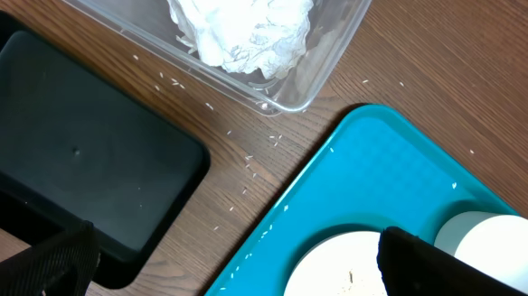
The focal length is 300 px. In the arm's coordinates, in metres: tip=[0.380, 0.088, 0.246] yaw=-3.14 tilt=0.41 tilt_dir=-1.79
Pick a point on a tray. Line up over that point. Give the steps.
Tray: at (380, 180)
Where the gripper would land: (217, 150)
Error right in the image ≈ 0.200 m
Error up in the image ≈ -0.035 m
Image right, in the arm's axes = (cos(yaw), sin(yaw)) = (cos(-3.14), sin(-3.14)) = (-1.000, -0.002)
Image up, in the arm's axes = (-sin(yaw), cos(yaw)) = (0.002, -1.000)
Move = error right × image right + error up × image up = 0.200 × (-1.000, -0.002) + (-0.035) × (0.002, -1.000) = (-0.200, 0.035) m
New position = tip + move = (0.380, 0.088) + (-0.200, 0.035) = (0.180, 0.123) m
Length of the move = √((-0.200)² + 0.035²) = 0.203 m
Lined up before moving (within 0.02 m)? 0.203 ≥ 0.02, so no
